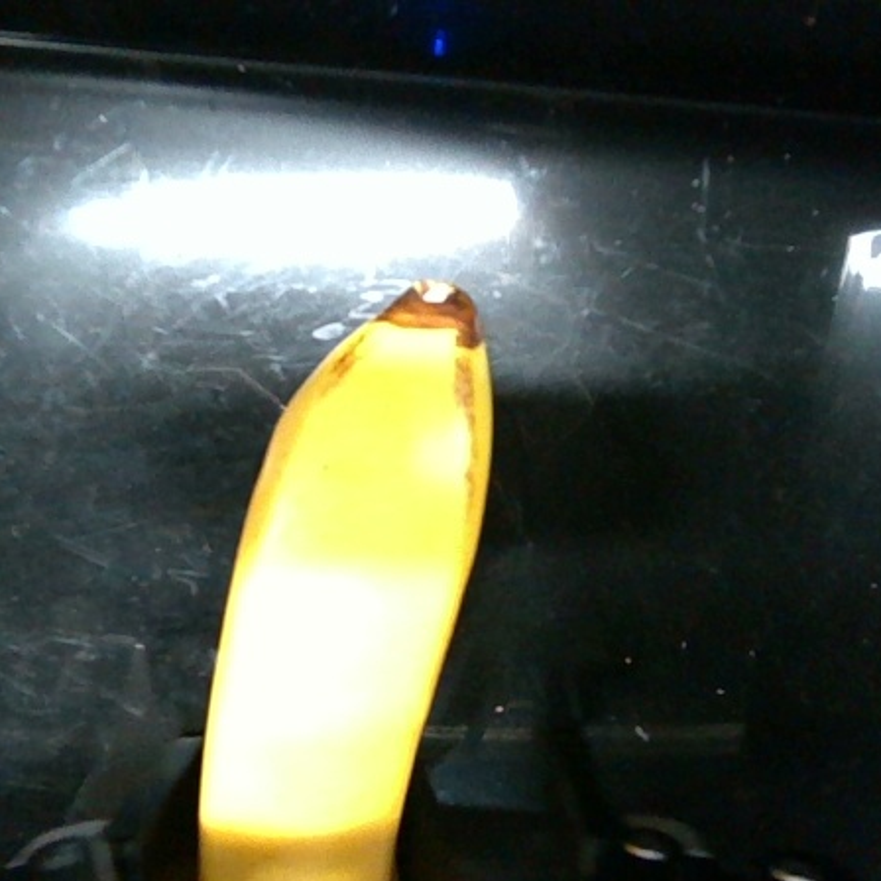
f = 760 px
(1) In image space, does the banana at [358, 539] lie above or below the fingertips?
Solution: above
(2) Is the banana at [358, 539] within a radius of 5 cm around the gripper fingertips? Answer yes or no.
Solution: no
